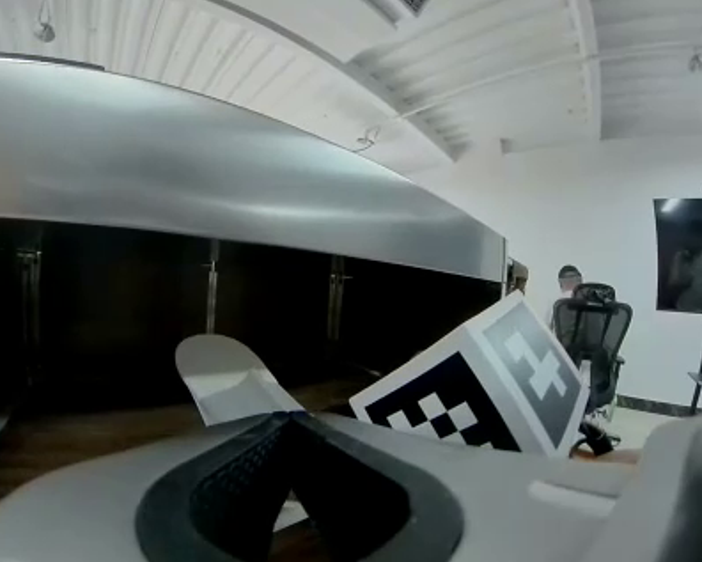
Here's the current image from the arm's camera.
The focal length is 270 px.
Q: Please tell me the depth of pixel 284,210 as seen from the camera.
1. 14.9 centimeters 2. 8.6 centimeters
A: 1
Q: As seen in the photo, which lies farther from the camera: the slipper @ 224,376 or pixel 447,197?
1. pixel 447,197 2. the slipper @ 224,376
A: 1
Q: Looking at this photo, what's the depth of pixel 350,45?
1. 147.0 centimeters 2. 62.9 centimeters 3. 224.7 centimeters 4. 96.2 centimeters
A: 1
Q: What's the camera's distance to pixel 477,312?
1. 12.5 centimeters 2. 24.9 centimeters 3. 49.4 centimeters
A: 3
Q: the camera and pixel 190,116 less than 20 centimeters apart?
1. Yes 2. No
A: 1
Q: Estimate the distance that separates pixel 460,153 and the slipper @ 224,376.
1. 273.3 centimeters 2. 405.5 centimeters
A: 2
